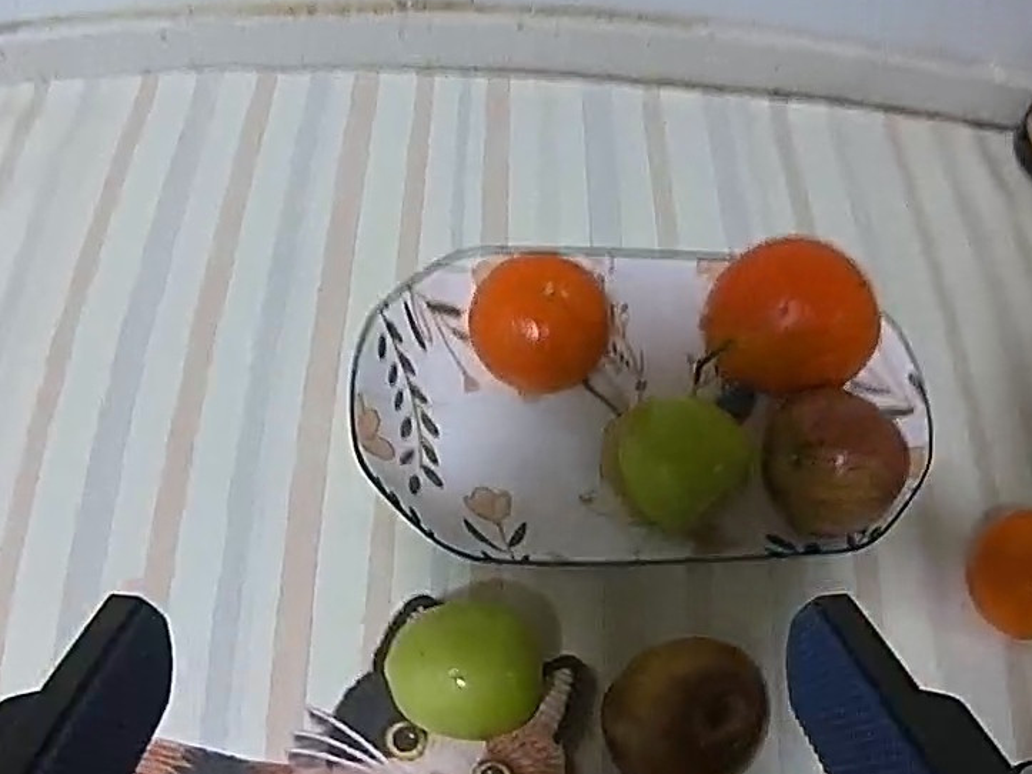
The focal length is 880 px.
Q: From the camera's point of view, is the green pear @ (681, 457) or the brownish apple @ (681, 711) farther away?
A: green pear
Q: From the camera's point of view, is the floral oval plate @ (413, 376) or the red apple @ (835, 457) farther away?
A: floral oval plate
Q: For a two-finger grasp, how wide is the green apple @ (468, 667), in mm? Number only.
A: 60
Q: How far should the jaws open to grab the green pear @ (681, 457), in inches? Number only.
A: 2.4
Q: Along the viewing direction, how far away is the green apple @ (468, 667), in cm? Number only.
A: 30.5
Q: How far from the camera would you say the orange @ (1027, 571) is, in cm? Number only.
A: 33.2
